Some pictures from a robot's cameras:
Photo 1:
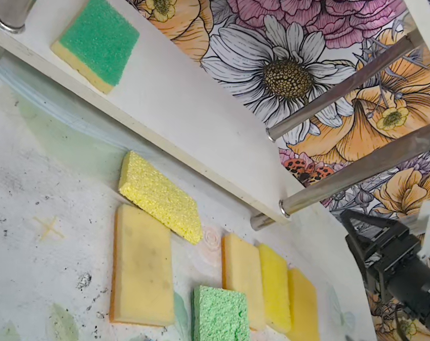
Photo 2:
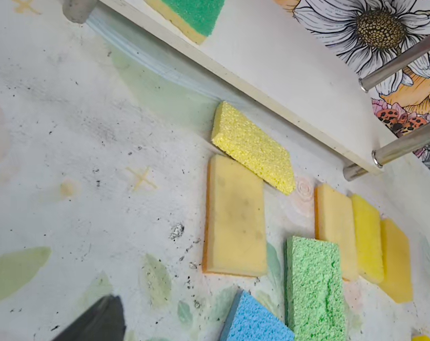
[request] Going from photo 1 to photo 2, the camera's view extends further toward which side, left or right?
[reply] left
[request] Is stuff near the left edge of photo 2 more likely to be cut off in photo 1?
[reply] yes
